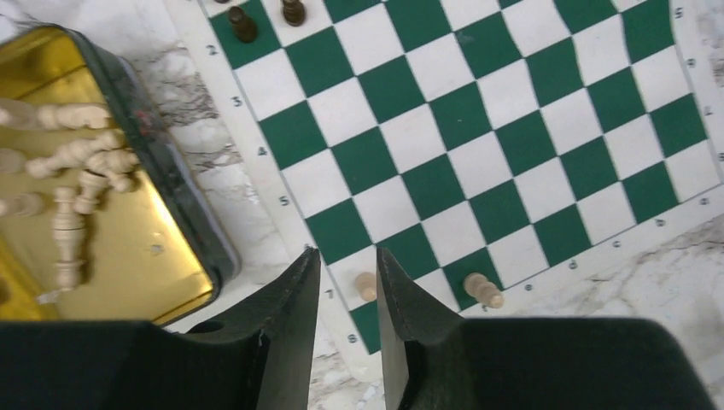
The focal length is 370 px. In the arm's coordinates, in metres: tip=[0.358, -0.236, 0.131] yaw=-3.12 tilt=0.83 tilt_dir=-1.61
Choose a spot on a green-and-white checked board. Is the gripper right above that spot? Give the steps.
Green-and-white checked board: pixel (483, 136)
Where the gripper would land: (343, 228)
Gap right in the image ≈ 0.098 m
Gap up in the image ≈ 0.065 m
Image right, in the arm's axes = (cos(yaw), sin(yaw)) = (cos(-3.12), sin(-3.12)) = (-1.000, -0.022)
Image up, in the arm's axes = (-sin(yaw), cos(yaw)) = (0.022, -1.000)
Move = gap right · image right + gap up · image up = 0.098 · (-1.000, -0.022) + 0.065 · (0.022, -1.000) = (-0.097, -0.067) m
Goal = tip + move = (0.358, -0.236) + (-0.097, -0.067) = (0.261, -0.303) m
Distance to move = √((-0.097)² + (-0.067)²) = 0.118 m
Lined up (within 0.02 m)? 0.118 ≥ 0.02, so no
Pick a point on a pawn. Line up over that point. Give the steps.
Pawn: pixel (94, 183)
Where the gripper would land: (343, 228)
Gap right in the image ≈ -0.157 m
Gap up in the image ≈ 0.031 m
Image right, in the arm's axes = (cos(yaw), sin(yaw)) = (cos(-3.12), sin(-3.12)) = (-1.000, -0.022)
Image up, in the arm's axes = (-sin(yaw), cos(yaw)) = (0.022, -1.000)
Move = gap right · image right + gap up · image up = -0.157 · (-1.000, -0.022) + 0.031 · (0.022, -1.000) = (0.158, -0.028) m
Goal = tip + move = (0.358, -0.236) + (0.158, -0.028) = (0.516, -0.264) m
Distance to move = √(0.158² + (-0.028)²) = 0.160 m
Lined up to begin with (within 0.02 m)? 0.160 ≥ 0.02, so no
